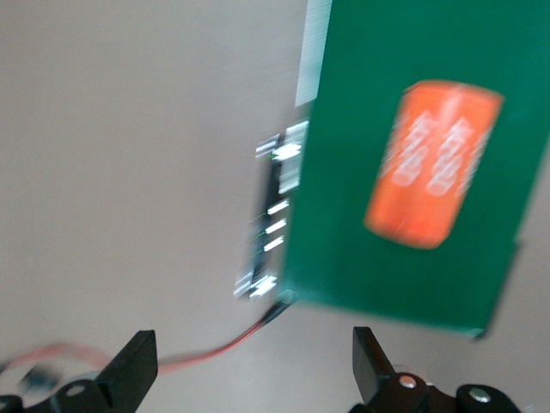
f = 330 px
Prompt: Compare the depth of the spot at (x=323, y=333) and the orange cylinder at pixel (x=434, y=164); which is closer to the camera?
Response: the orange cylinder at pixel (x=434, y=164)

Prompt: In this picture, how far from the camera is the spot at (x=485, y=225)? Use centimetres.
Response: 21 centimetres

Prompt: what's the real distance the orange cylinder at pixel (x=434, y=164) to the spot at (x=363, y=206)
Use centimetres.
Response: 5 centimetres

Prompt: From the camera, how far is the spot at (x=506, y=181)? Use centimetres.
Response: 20 centimetres

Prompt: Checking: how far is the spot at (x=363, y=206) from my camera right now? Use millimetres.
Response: 221 millimetres

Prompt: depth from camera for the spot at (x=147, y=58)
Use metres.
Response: 0.28 metres

